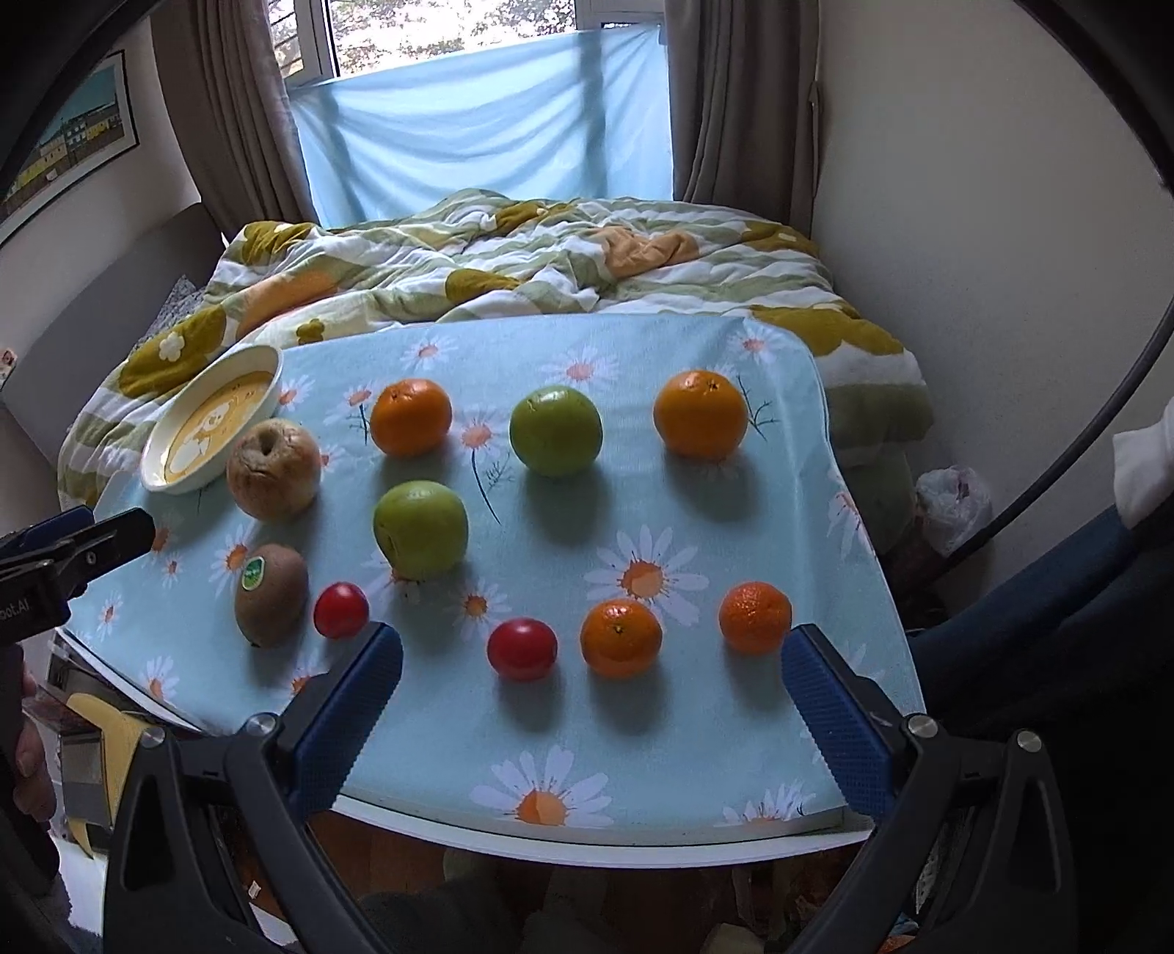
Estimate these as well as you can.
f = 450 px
Which side of the frame should the arm head for if it wants to avoid the whitish plastic bag near <955, 498>: left or right?
Left
If you counted objects on each side of the photo's vertical midline, which side's count, right or left, would leave out the whitish plastic bag near <955, 498>?
Left
